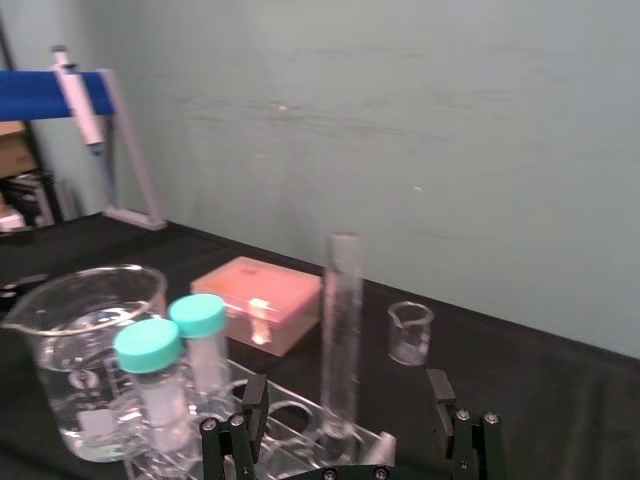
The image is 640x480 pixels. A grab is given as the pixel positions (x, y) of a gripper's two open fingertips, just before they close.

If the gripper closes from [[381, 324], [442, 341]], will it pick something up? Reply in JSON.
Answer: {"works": true}

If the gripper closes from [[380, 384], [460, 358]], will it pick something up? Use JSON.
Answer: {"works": false, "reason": "misses"}

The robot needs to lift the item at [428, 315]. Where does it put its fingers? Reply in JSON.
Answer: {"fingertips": [[377, 333], [440, 342]]}

